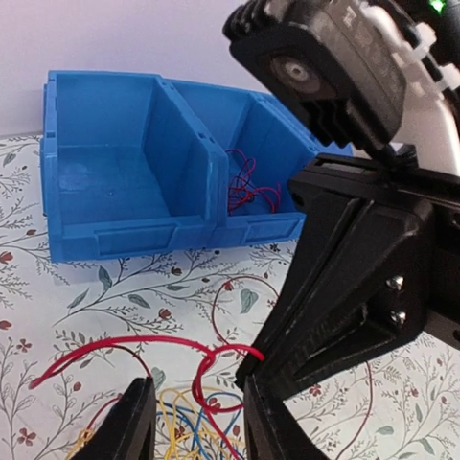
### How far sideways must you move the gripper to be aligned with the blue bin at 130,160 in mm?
left by 96

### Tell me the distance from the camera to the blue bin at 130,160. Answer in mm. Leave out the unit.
437

